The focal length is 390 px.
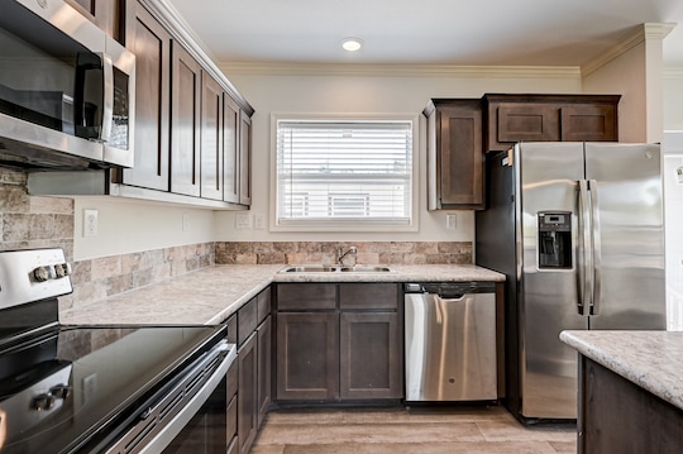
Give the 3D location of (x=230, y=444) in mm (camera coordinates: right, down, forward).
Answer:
(-462, 916, 1629)

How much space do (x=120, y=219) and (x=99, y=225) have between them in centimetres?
18

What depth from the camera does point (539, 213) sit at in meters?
2.32

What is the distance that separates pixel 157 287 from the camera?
209cm

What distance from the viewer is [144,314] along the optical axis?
1.50 metres

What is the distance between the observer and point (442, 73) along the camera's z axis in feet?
10.6

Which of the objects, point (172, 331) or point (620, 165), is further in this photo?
point (620, 165)

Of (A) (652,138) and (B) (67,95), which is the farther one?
(A) (652,138)

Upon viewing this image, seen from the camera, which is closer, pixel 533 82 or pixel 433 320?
pixel 433 320

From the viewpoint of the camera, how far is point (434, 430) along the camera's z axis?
2294 mm

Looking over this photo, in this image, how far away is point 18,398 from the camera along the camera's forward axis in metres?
0.80

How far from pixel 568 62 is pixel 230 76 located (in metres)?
2.74

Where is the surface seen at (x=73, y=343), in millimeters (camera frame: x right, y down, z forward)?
(-793, 347, 1177)

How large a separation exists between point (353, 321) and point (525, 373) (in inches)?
43.4

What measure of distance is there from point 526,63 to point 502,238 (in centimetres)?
156

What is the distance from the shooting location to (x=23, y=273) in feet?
3.99

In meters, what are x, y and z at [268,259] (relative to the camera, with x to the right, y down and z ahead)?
(-0.59, 0.27, 3.20)

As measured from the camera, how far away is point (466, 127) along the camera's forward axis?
2883mm

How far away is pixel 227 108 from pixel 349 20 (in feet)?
3.17

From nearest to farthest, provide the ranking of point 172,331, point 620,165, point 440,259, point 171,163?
point 172,331, point 171,163, point 620,165, point 440,259

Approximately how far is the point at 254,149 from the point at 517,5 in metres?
2.11

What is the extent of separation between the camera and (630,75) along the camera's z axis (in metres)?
2.72

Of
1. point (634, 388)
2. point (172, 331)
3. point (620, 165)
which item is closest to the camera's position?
point (634, 388)
